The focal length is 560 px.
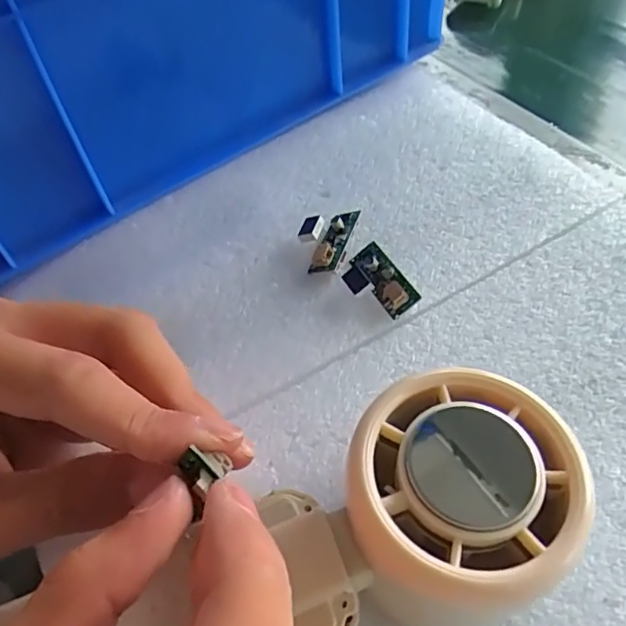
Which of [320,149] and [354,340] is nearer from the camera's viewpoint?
[354,340]

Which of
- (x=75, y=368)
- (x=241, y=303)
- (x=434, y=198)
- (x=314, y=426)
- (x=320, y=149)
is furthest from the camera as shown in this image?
(x=320, y=149)

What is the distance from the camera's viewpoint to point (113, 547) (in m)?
0.119

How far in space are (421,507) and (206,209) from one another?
7.75 inches

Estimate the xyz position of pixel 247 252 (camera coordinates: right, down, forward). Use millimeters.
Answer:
(-30, -27, 255)

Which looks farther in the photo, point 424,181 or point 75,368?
point 424,181

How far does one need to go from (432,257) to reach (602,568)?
0.434 feet

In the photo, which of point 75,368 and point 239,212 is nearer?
point 75,368

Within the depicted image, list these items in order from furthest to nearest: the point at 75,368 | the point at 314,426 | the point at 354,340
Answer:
the point at 354,340 → the point at 314,426 → the point at 75,368

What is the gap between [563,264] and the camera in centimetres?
23.2

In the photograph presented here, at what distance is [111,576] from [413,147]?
9.80 inches

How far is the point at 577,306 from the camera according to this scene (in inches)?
8.62

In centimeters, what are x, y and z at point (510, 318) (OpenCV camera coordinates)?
(7.7, 0.2, 22.0)

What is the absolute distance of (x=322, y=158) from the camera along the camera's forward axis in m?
0.301

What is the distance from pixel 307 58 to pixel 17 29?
18.7 centimetres

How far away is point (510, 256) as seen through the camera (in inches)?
9.39

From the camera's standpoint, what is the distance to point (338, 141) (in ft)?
1.010

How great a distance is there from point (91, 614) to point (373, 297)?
0.151 metres

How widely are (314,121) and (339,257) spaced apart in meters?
0.114

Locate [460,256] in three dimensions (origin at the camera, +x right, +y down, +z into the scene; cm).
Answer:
(6.4, -2.5, 24.4)

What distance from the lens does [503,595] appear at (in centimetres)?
11.3

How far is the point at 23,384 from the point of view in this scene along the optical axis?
0.138 meters

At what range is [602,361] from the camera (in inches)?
8.03
